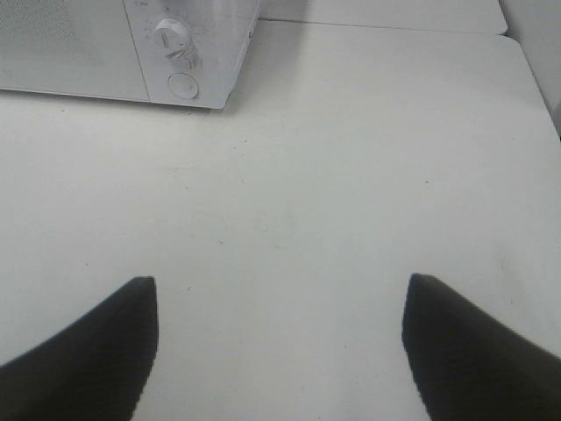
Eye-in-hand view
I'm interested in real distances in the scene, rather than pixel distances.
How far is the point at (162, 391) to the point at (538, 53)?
Close to 61.4 cm.
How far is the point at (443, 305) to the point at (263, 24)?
Close to 65.9 cm.
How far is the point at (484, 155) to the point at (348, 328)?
Close to 27.0 cm.
